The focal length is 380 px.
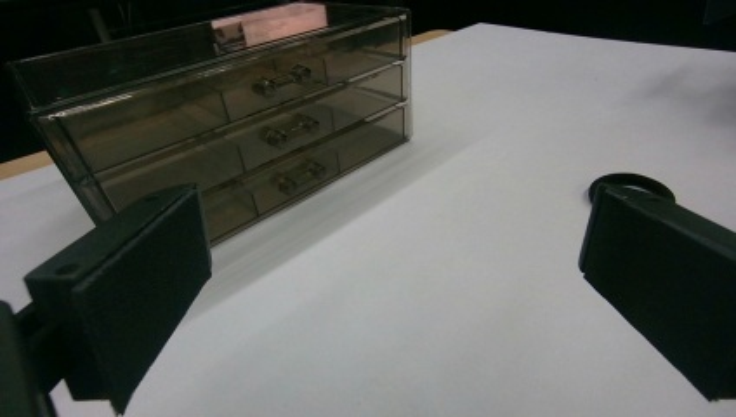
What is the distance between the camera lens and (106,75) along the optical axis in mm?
252

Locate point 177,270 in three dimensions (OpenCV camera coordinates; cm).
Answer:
(-3.8, 1.2, 7.5)

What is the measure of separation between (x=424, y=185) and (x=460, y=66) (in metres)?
0.289

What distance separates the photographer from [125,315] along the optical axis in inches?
2.39

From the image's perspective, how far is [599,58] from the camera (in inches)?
19.16

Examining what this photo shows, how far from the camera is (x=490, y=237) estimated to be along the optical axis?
0.746 ft

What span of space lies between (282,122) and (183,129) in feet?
0.194

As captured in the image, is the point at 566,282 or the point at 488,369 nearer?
the point at 488,369

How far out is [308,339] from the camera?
0.586 feet

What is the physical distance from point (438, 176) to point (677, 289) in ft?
0.730

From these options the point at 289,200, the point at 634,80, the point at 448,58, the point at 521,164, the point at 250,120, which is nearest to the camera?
the point at 250,120

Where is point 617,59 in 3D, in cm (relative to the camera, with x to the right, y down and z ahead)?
(31.8, -19.0, 47.7)

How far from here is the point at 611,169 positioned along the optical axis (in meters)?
0.278

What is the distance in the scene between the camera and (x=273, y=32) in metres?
0.315

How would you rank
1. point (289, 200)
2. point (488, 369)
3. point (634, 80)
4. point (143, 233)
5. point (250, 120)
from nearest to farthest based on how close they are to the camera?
point (143, 233), point (488, 369), point (250, 120), point (289, 200), point (634, 80)

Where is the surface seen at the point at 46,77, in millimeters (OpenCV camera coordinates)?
(-202, -82, 235)

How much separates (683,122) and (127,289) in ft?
1.387

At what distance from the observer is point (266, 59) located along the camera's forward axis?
0.212 metres

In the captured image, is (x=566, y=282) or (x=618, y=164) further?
(x=618, y=164)

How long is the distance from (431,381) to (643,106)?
0.355m

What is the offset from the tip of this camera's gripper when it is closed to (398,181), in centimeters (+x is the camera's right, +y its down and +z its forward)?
(1.8, -1.6, 17.6)

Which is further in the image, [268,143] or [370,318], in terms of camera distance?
[268,143]

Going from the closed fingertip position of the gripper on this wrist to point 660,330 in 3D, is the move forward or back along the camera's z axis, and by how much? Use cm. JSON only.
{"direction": "back", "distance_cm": 3.8}

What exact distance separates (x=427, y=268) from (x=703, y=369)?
14.9 centimetres

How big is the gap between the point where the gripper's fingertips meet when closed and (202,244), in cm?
5.0

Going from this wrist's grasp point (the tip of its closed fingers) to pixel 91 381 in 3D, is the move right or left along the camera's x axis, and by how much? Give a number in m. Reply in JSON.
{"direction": "left", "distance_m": 0.046}

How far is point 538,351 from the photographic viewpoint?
6.52 inches
